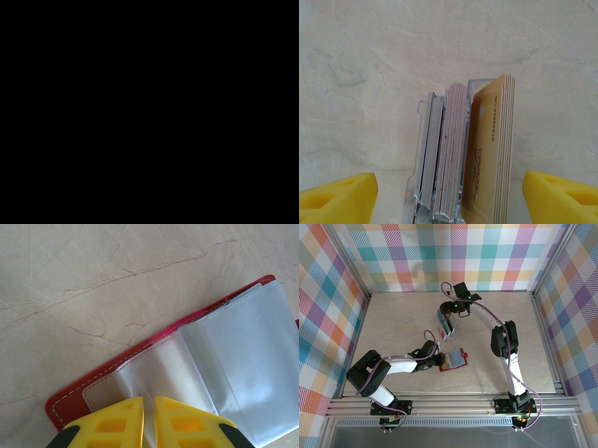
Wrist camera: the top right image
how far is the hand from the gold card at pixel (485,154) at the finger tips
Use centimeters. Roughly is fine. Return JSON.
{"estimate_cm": 3}
